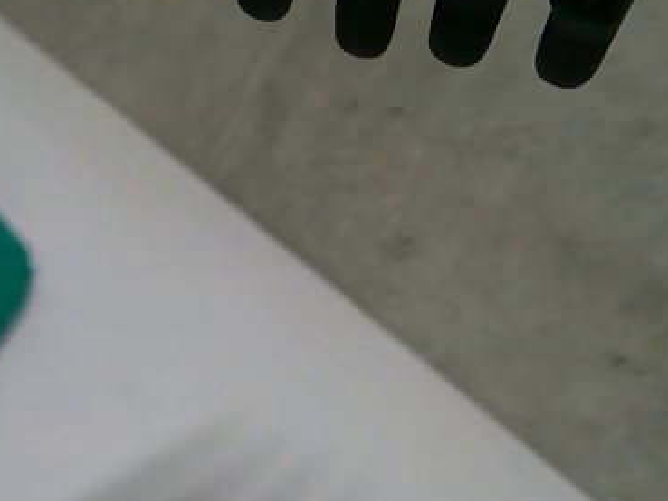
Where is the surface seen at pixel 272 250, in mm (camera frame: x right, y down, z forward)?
(-59, 1, 681)

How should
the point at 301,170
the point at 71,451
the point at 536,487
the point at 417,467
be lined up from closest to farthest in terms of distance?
1. the point at 71,451
2. the point at 417,467
3. the point at 536,487
4. the point at 301,170

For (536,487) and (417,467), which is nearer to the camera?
(417,467)

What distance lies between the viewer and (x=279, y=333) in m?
0.530

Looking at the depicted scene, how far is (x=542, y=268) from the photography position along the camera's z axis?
629mm

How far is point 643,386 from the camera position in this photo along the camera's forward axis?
2.000ft

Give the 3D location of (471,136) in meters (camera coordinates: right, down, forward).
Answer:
(0.115, -0.096, 0.640)

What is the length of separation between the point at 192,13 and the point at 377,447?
1.567 ft

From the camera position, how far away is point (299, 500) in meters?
0.371

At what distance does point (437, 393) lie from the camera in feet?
2.050

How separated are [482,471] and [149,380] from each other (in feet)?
0.929

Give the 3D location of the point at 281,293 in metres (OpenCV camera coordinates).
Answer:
(-0.045, 0.037, 0.602)

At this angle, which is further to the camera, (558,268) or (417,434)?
(558,268)

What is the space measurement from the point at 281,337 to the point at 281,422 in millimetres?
108

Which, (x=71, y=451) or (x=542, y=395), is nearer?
(x=71, y=451)

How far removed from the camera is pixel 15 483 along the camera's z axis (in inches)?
10.54

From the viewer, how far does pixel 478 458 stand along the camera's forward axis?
0.560 meters

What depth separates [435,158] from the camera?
65.2 centimetres

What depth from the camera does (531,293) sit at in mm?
634

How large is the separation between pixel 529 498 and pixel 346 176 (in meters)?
0.319

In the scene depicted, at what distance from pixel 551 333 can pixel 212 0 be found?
44.7 centimetres

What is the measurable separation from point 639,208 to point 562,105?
10.2 cm

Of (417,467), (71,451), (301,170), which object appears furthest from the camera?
(301,170)
